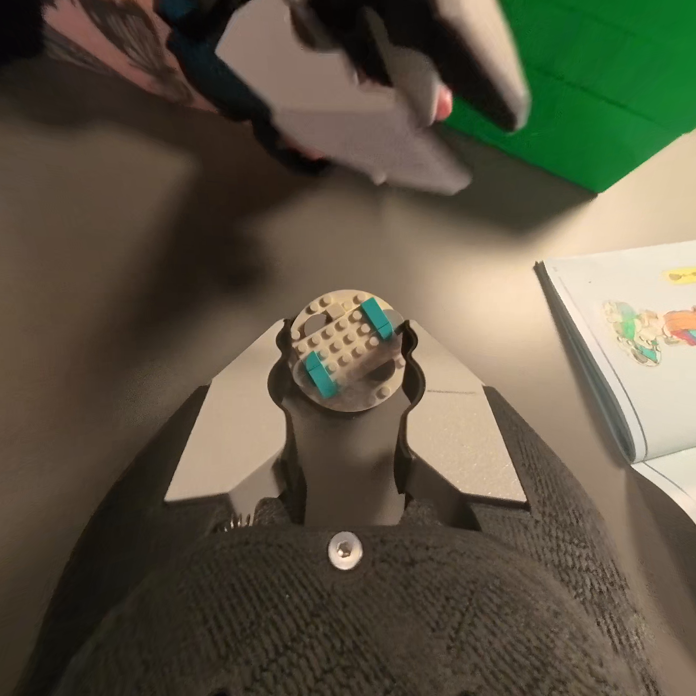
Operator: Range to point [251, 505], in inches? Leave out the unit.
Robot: 2.6
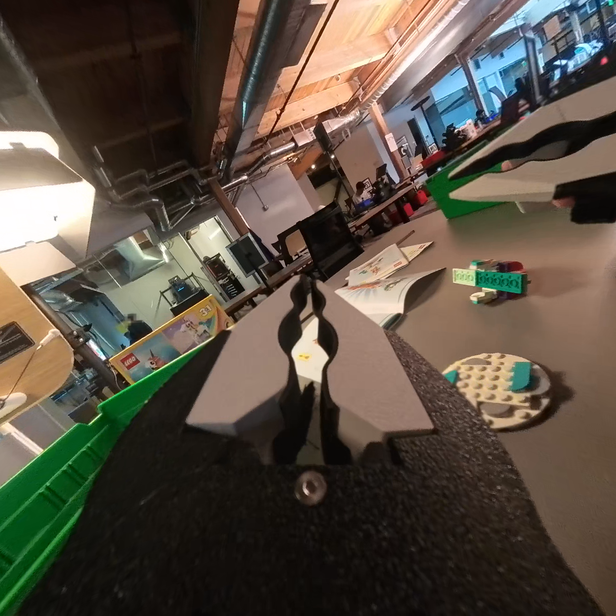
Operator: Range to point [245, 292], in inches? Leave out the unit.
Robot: 108.7
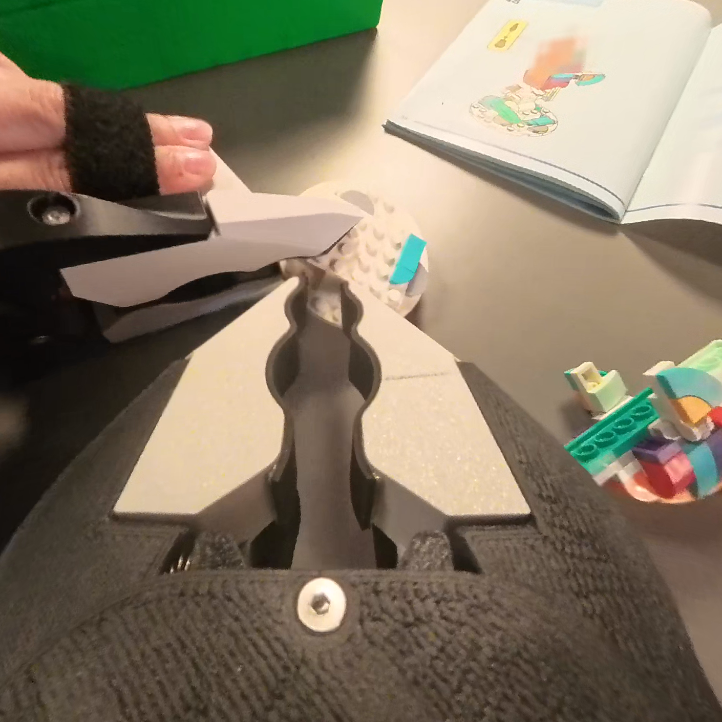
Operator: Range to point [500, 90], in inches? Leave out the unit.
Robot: 8.6
